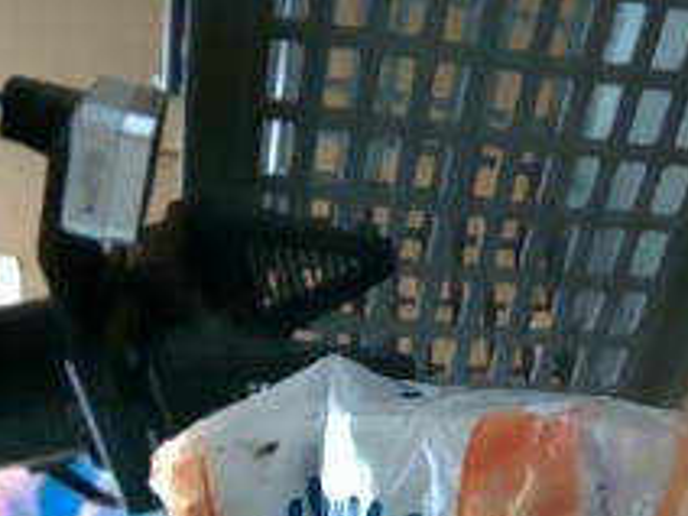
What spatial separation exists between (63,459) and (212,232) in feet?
0.329

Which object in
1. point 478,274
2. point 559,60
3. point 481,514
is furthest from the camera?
point 478,274

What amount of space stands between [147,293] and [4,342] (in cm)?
5.0

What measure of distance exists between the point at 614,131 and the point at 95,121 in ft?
0.789

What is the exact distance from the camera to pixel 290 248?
417 millimetres

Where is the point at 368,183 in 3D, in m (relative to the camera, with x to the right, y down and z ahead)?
(0.012, -0.032, 0.469)

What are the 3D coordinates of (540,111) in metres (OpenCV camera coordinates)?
(0.086, -0.063, 0.456)

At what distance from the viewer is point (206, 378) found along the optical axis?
1.056 feet

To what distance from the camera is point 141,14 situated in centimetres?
91.8

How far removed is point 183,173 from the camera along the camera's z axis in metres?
0.455

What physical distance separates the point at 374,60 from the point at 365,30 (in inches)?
0.51

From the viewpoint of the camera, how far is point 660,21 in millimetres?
437

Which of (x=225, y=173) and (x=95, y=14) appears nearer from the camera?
(x=225, y=173)

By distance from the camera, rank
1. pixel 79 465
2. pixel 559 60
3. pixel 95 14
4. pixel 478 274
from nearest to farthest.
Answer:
pixel 79 465 < pixel 559 60 < pixel 478 274 < pixel 95 14

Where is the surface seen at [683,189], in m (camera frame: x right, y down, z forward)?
(0.160, -0.032, 0.486)

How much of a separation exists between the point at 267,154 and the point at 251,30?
0.180 feet

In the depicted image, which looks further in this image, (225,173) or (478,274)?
(478,274)

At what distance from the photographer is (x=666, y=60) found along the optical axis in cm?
44.8

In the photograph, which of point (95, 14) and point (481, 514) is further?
point (95, 14)

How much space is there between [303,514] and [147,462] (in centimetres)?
25.2

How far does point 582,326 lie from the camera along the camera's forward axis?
0.525 metres

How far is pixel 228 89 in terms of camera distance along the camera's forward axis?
43.6 cm

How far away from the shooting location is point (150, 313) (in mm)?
368
